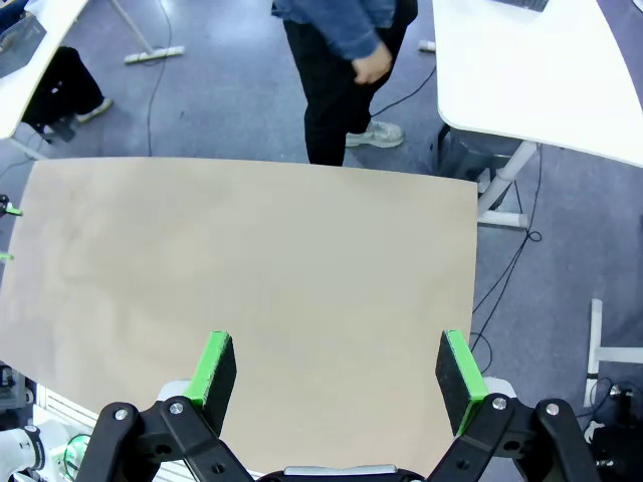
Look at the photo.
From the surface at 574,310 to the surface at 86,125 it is 3.00 m.
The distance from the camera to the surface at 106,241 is 0.73 m.
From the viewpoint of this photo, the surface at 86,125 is 1.98 m away.
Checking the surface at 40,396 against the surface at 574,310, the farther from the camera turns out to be the surface at 574,310.
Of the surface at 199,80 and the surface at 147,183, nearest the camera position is the surface at 147,183.
